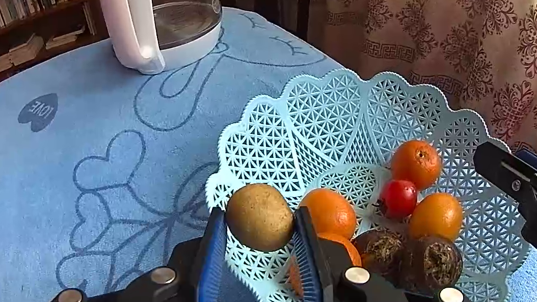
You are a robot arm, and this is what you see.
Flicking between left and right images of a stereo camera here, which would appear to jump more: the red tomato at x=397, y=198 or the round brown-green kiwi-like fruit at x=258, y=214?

The round brown-green kiwi-like fruit

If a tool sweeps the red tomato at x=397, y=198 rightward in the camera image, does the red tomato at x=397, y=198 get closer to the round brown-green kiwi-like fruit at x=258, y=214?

No

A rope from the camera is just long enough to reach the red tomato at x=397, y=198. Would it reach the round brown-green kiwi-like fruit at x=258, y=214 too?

Yes

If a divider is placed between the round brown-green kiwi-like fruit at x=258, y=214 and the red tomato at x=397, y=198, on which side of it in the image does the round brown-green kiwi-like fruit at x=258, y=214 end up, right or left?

Left

